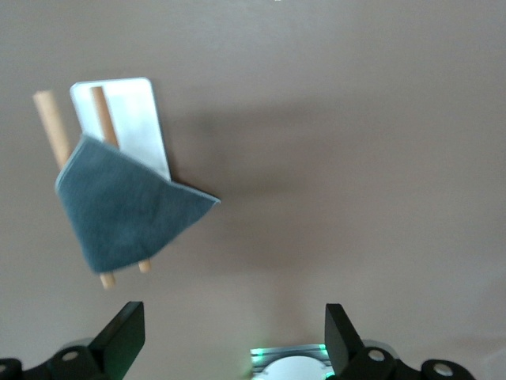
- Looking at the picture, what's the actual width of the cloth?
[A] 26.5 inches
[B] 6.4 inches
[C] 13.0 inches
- B
